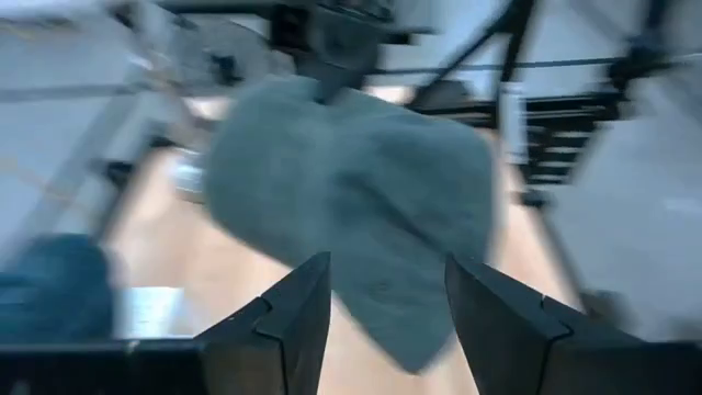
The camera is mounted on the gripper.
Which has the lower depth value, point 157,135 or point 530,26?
point 530,26
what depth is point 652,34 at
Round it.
about 0.62 metres
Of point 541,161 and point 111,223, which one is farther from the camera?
point 541,161
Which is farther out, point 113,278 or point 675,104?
point 675,104
